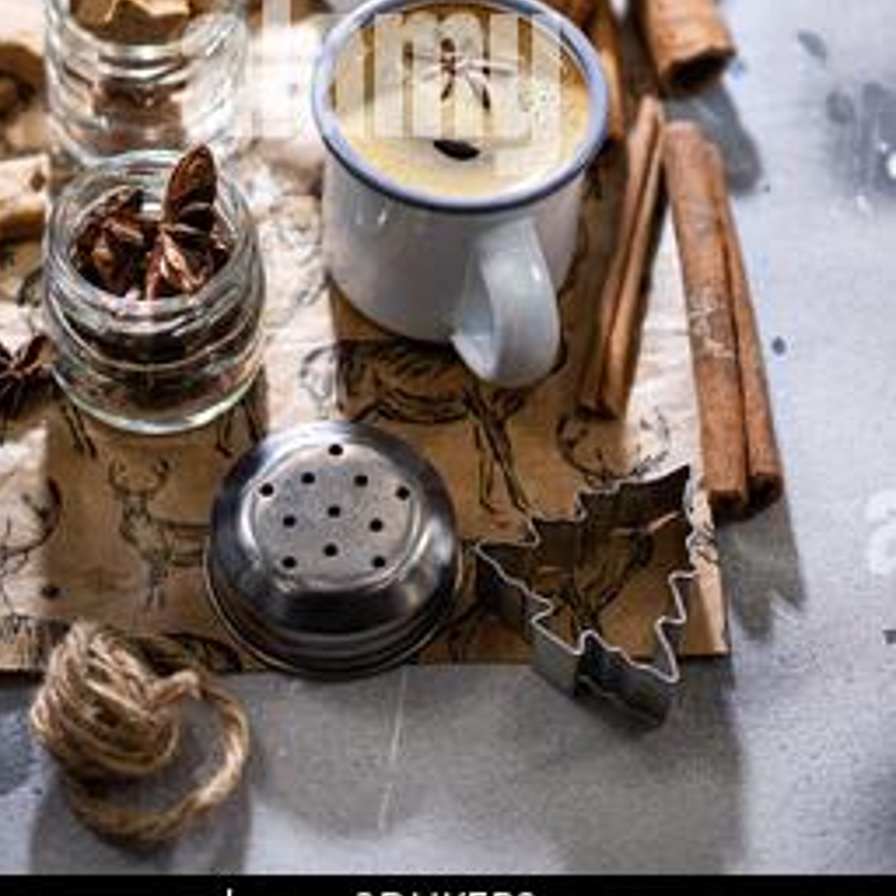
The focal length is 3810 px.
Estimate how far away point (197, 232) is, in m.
1.03
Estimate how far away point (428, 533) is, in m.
1.00
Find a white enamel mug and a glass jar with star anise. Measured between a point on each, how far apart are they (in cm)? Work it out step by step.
White enamel mug: pixel (456, 239), depth ≈ 102.1 cm
Glass jar with star anise: pixel (155, 292), depth ≈ 101.7 cm
Difference across the image ≈ 8.2 cm
Depth difference = 102.1 - 101.7 = 0.4 cm
Straight-line distance = √(difference across the image² + depth difference²) = √(8.2² + 0.4²) = 8.2 cm
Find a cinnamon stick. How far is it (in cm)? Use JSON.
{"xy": [722, 330], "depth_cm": 105.8}
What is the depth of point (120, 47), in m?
1.08
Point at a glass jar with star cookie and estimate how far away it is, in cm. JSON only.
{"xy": [141, 36], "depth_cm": 107.5}
